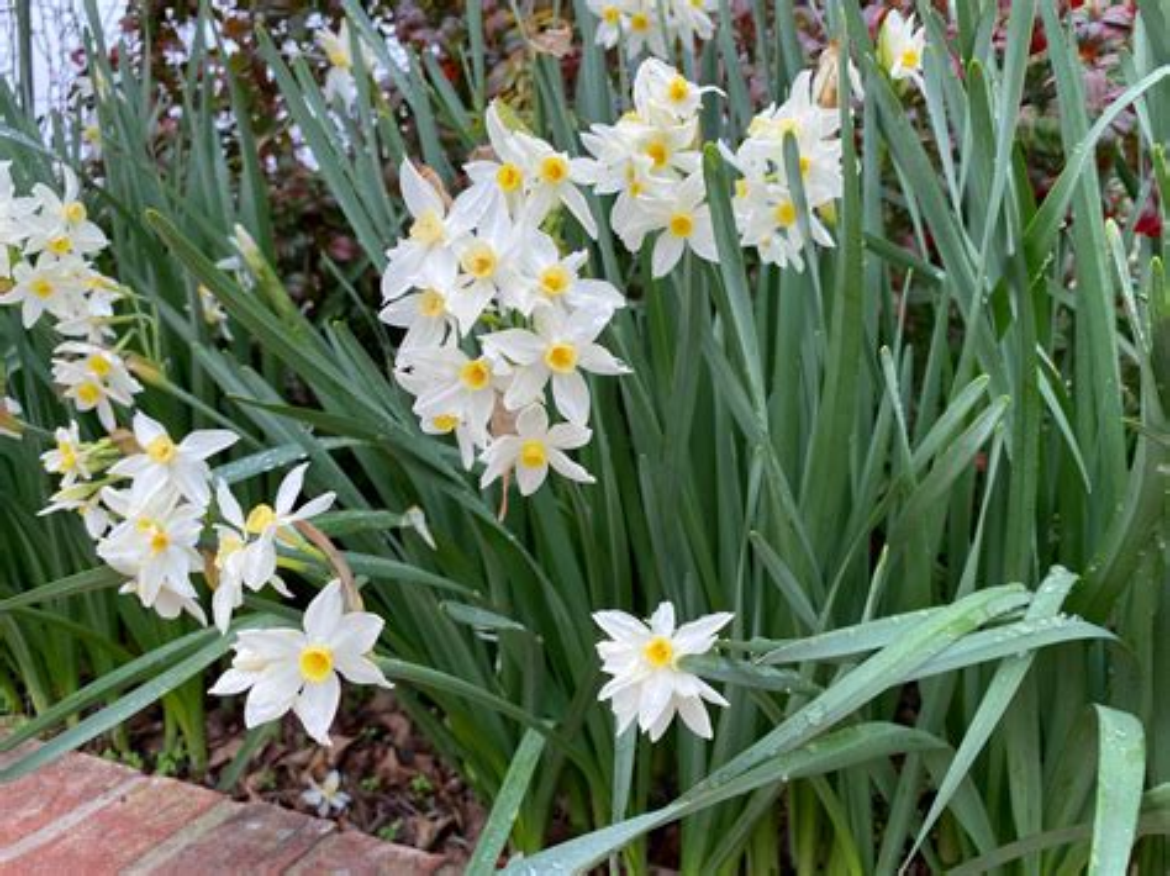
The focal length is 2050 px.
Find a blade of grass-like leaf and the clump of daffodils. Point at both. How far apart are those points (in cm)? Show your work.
Blade of grass-like leaf: pixel (993, 704), depth ≈ 51.9 cm
Clump of daffodils: pixel (499, 312), depth ≈ 54.5 cm
Difference across the image ≈ 16.2 cm
Depth difference = 54.5 - 51.9 = 2.6 cm
Total distance = sqrt(difference across the image^2 + depth difference^2) = sqrt(16.2^2 + 2.6^2) = 16.4 cm
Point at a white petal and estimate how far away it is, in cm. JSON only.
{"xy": [319, 706], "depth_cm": 50.7}
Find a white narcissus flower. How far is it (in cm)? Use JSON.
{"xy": [304, 665], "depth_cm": 50.9}
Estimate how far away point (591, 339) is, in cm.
52.4
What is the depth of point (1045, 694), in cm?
58.9
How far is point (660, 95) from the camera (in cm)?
53.6
